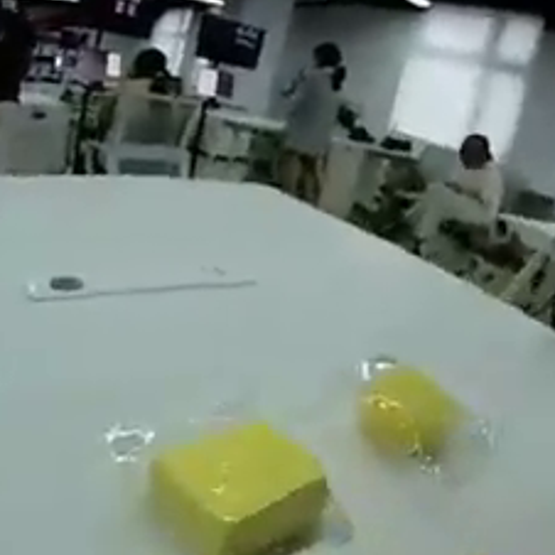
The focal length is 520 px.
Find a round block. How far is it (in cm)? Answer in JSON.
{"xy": [408, 406], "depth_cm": 41.2}
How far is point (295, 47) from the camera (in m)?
6.442
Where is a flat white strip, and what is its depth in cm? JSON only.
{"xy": [141, 283], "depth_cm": 59.9}
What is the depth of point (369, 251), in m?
0.975
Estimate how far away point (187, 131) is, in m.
2.888
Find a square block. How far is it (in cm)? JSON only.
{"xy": [236, 489], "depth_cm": 28.1}
